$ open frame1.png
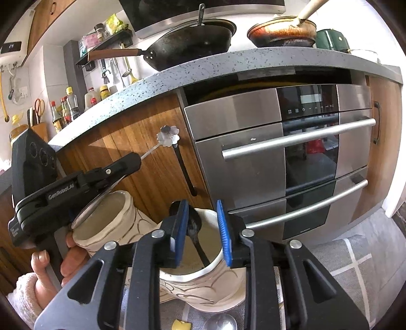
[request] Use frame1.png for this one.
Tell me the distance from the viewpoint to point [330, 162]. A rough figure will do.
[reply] 33 centimetres
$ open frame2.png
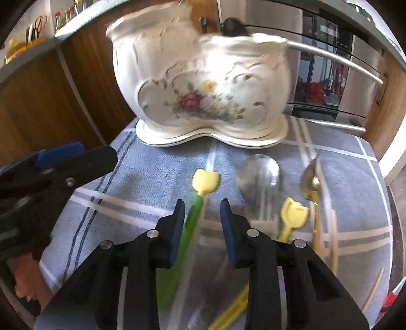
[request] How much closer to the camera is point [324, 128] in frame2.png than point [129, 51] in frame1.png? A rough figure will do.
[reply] 17 centimetres
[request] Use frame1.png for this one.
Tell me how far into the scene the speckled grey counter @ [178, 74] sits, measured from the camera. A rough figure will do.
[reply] 25 centimetres
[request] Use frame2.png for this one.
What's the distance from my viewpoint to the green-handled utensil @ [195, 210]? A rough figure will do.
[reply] 13 centimetres
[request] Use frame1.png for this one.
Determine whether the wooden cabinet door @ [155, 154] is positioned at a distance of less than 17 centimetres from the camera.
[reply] no
